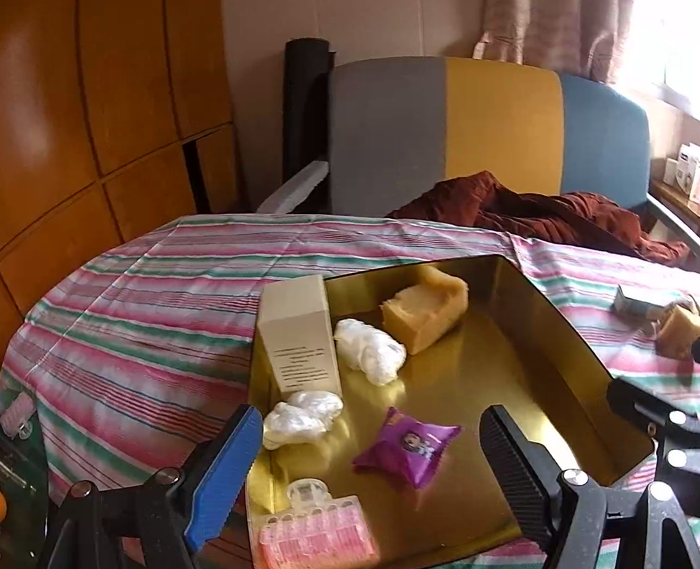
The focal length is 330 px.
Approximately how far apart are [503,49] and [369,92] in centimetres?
54.0

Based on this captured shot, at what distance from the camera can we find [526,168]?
88.5 cm

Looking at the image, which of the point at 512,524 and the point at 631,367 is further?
the point at 631,367

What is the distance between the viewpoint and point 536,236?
0.557 meters

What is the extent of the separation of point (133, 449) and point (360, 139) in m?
1.006

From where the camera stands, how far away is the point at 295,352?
24.3cm

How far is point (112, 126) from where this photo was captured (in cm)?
68.1

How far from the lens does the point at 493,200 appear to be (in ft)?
2.116

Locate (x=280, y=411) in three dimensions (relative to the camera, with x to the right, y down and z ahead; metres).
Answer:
(-0.052, 0.091, 0.227)

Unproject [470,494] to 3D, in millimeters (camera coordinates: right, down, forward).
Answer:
(84, 147, 191)

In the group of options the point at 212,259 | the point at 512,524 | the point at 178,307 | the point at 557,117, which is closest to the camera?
the point at 512,524

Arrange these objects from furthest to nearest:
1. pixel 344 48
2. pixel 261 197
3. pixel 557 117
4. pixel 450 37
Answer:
pixel 261 197 > pixel 344 48 > pixel 450 37 > pixel 557 117

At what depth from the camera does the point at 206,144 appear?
1120 mm

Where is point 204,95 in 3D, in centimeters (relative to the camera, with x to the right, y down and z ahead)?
(-56.7, -74.1, 105.7)

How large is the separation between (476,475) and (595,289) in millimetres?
334

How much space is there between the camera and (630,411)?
0.098 metres

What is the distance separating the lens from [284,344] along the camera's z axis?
23.7 centimetres

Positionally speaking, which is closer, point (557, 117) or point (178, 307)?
point (178, 307)

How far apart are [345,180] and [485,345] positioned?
0.866 metres

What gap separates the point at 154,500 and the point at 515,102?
3.713 feet

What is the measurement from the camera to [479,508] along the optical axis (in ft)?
0.593

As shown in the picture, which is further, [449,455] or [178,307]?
[178,307]

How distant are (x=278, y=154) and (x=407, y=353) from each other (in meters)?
1.285
